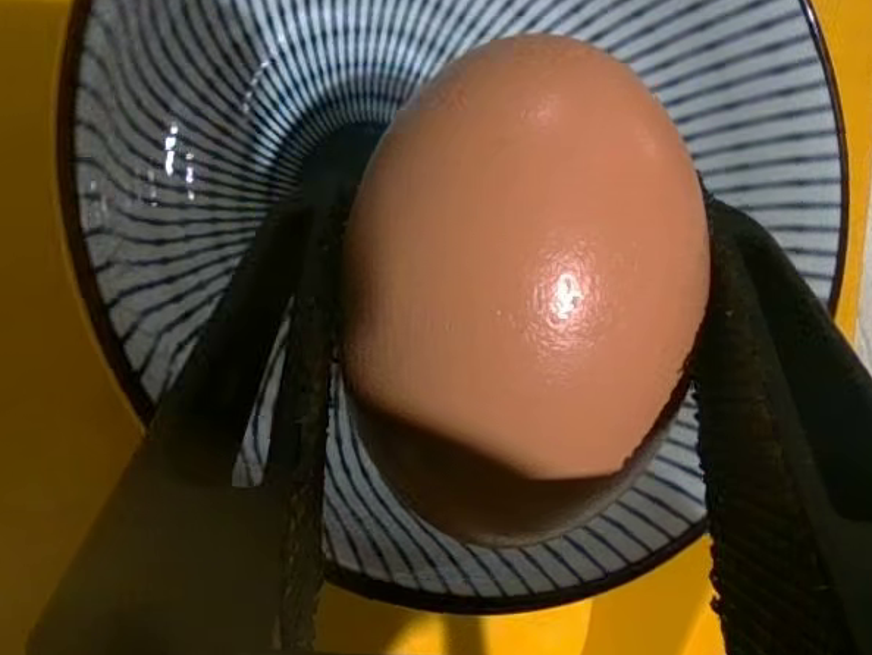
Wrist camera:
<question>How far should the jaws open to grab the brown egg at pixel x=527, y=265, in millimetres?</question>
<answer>42 millimetres</answer>
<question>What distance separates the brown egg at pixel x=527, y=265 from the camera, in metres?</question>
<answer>0.101 metres</answer>
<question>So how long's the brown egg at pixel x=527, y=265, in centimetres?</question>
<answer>6.0 centimetres</answer>
